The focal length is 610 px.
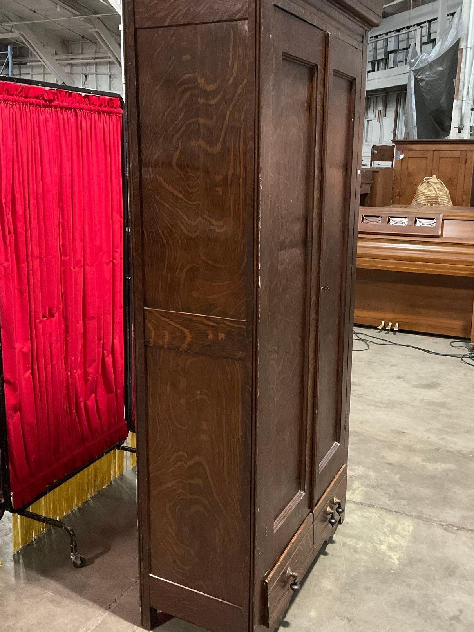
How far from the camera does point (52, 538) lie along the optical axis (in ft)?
8.16

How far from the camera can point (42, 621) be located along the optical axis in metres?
2.01

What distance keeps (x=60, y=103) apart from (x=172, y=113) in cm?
90

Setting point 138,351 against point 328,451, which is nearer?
point 138,351

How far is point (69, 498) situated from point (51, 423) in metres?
0.40

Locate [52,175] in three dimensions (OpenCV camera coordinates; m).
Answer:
(-0.70, -0.53, 2.28)

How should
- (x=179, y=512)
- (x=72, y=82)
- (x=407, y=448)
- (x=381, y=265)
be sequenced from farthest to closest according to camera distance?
(x=72, y=82) > (x=381, y=265) > (x=407, y=448) > (x=179, y=512)

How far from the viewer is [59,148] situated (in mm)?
2297

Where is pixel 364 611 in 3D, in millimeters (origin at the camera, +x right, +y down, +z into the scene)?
(436, 1015, 2133)

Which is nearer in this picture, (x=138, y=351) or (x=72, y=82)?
(x=138, y=351)

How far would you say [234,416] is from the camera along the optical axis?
172 cm

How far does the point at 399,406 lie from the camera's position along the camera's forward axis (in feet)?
13.2

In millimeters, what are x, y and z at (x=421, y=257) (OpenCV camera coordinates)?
(1585, -502, 5287)

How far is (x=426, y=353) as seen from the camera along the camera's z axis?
5.11 meters

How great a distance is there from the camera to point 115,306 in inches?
108

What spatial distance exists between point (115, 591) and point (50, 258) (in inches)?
49.0

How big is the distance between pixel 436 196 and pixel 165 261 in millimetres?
5813

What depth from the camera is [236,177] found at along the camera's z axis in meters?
1.54

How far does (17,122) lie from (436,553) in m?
2.30

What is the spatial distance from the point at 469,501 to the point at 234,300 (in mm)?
1888

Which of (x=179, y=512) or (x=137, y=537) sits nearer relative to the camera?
(x=179, y=512)

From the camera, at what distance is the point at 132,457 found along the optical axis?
3073 millimetres

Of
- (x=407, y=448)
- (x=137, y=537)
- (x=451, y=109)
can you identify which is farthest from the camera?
(x=451, y=109)
